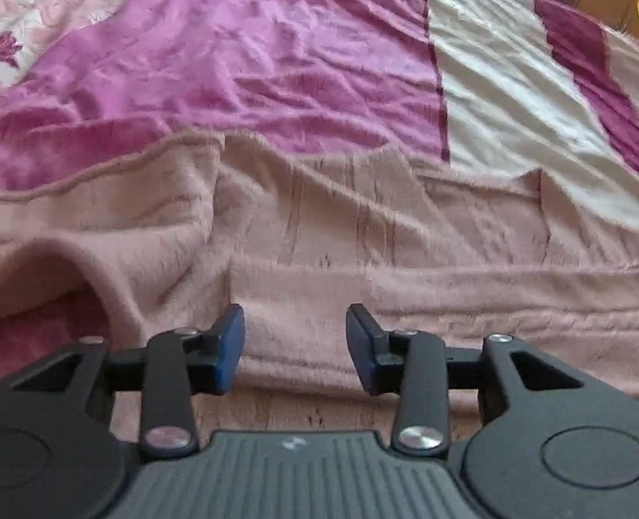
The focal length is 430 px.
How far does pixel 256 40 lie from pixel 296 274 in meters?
0.328

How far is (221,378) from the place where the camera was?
98 mm

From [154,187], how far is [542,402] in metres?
0.227

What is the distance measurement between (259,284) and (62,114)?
8.43 inches

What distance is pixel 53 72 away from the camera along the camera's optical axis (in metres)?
0.324

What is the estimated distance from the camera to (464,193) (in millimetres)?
340

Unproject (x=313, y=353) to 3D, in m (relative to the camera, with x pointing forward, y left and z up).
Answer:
(0.217, 0.003, -0.048)

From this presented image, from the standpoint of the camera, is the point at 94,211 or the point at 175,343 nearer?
the point at 175,343

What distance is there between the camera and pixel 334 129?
14.35 inches

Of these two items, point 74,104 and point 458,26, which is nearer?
point 74,104

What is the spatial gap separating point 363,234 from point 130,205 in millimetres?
149

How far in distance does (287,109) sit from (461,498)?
0.364 metres

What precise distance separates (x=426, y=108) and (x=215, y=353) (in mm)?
399

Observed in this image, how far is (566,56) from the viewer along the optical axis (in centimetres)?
70.9

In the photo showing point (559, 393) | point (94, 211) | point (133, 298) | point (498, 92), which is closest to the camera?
point (559, 393)

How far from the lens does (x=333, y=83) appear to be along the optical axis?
413mm

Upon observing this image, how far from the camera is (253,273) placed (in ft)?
0.791

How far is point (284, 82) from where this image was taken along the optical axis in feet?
1.307

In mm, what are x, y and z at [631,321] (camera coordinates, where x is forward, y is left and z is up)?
(275, -247, -57)

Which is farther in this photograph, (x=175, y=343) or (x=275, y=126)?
(x=275, y=126)

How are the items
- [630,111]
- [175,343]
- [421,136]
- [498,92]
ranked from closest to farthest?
[175,343], [421,136], [498,92], [630,111]

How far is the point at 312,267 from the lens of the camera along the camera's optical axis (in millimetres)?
257

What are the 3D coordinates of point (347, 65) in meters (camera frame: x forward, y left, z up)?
(0.450, -0.034, 0.216)
